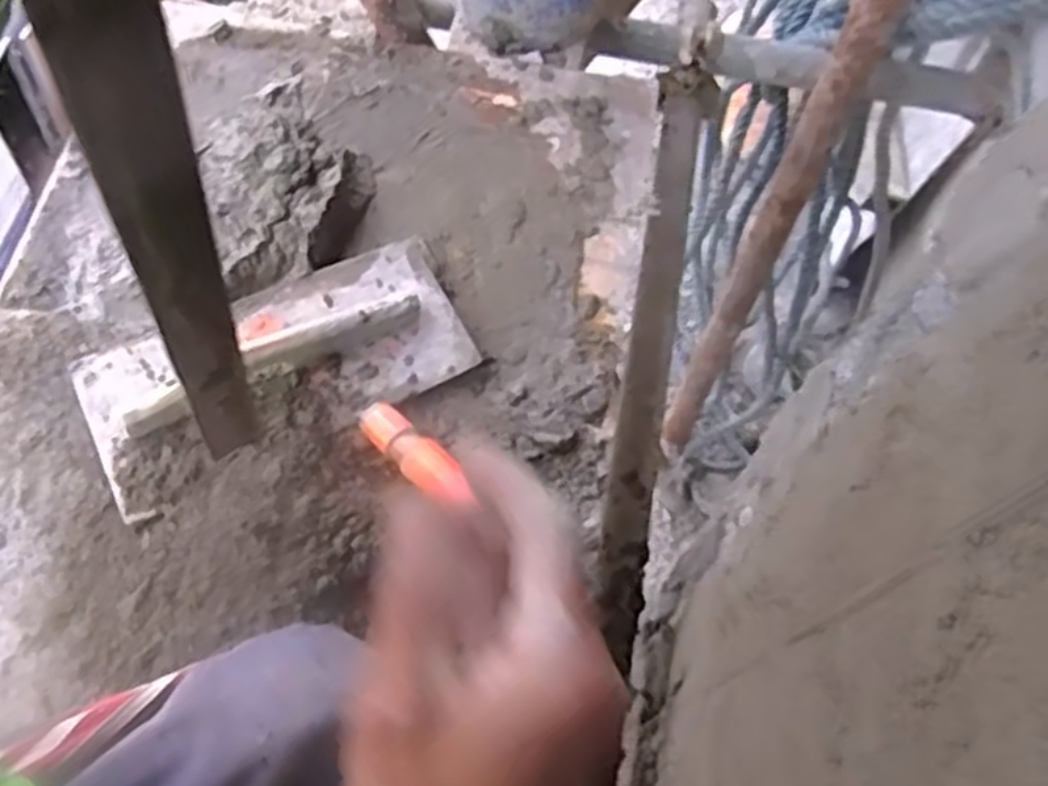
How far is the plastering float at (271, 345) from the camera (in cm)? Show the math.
Opposite edges: (93, 447), (441, 285)
Actual span ≈ 33.4 cm
Apparent span = √((441 − 93)² + (447 − 285)²) = 384 px
Focal length ≈ 970 px
Depth = focal length × actual span / apparent span = 970 × 33.4 / 384 = 84.4 cm
